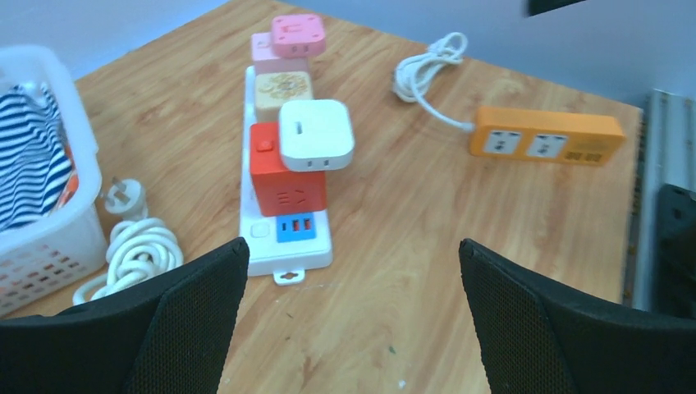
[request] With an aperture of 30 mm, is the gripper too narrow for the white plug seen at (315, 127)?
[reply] yes
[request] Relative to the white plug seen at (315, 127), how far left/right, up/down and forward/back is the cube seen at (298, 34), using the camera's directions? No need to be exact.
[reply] left 30 mm, then up 120 mm, then forward 99 mm
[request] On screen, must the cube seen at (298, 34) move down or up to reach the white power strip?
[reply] down
